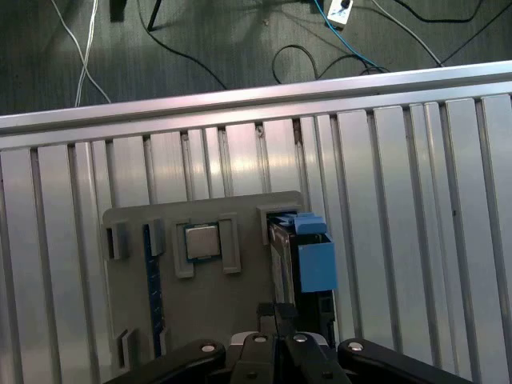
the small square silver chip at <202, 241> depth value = 12.4 inches
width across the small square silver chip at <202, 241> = 1.3 inches
